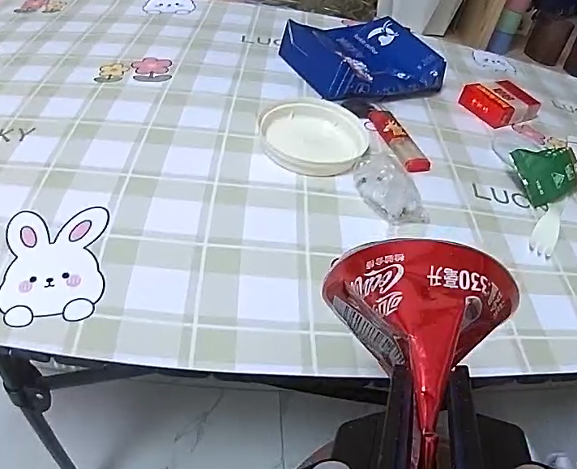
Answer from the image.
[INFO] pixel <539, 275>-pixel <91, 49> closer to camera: pixel <539, 275>
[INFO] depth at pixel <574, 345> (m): 0.287
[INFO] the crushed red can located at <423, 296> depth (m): 0.109
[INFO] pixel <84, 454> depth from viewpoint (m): 0.656
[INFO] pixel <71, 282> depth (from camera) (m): 0.277
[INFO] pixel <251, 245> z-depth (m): 0.317
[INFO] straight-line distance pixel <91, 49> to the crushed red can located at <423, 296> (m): 0.504
